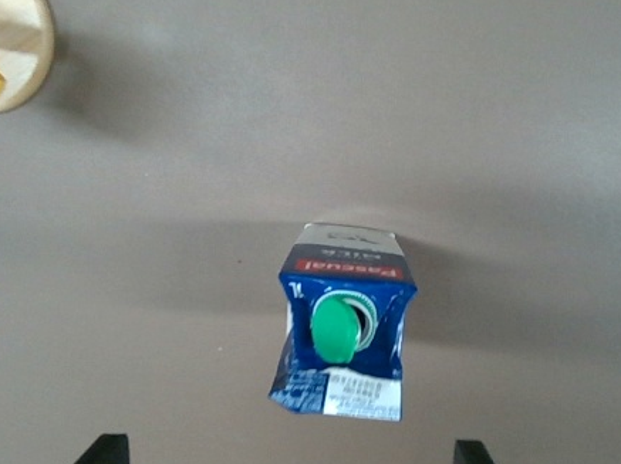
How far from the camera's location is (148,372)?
49.8 centimetres

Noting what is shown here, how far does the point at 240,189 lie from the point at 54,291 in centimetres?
19.2

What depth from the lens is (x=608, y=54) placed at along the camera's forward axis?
1.413 ft

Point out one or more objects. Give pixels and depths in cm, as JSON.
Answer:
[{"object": "milk", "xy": [344, 332], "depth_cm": 26.5}]

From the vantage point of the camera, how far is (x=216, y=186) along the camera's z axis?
18.43 inches

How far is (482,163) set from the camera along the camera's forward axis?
0.450 metres

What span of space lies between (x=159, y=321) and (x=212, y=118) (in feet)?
0.601

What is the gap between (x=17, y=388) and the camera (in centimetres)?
50.8

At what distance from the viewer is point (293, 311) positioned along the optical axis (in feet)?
0.927

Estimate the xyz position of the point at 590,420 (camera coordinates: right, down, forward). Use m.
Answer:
(0.251, 0.170, 0.476)

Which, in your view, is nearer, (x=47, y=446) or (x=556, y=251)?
(x=556, y=251)

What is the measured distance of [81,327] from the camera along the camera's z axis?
1.625ft

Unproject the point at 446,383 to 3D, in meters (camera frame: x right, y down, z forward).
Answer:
(0.121, 0.135, 0.480)

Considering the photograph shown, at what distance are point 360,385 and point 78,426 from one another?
354 mm

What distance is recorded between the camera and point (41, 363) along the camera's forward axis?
50.3 cm

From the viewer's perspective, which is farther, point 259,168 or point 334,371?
point 259,168

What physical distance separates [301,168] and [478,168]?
0.145m
